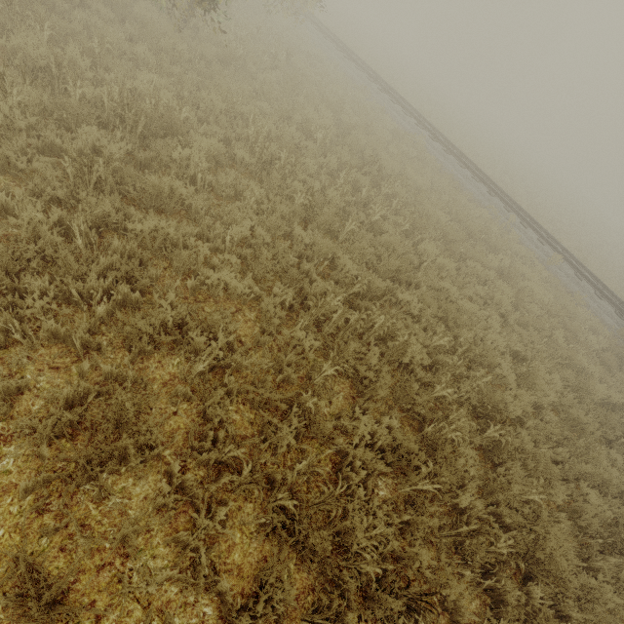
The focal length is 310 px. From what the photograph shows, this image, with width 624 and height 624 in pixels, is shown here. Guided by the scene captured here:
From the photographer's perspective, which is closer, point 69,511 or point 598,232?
point 69,511

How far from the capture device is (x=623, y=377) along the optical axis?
32.0ft

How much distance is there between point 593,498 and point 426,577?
13.4 ft

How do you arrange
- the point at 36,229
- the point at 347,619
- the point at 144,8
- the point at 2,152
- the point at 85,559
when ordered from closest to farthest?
the point at 85,559 < the point at 347,619 < the point at 36,229 < the point at 2,152 < the point at 144,8

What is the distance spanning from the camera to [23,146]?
13.6ft

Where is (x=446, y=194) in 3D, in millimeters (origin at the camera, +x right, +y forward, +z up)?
(5351, 12453, 4689)

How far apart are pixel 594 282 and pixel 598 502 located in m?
11.9

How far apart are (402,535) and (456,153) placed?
58.1 feet

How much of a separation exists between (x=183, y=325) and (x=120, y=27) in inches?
337

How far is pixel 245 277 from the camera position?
482 cm

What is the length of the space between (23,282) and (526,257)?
1523cm

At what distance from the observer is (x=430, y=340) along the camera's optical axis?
19.3 feet

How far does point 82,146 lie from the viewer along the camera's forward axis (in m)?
4.64

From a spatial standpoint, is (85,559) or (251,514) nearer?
(85,559)

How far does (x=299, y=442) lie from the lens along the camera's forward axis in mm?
3910

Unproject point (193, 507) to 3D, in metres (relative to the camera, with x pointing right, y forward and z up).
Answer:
(-1.14, 3.01, -1.89)

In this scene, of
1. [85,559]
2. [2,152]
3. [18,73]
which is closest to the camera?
[85,559]

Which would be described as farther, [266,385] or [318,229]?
[318,229]

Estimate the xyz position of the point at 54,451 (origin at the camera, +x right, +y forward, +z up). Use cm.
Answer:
(-229, 277, -124)

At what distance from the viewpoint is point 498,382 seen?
6656 millimetres

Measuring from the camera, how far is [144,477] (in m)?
2.97
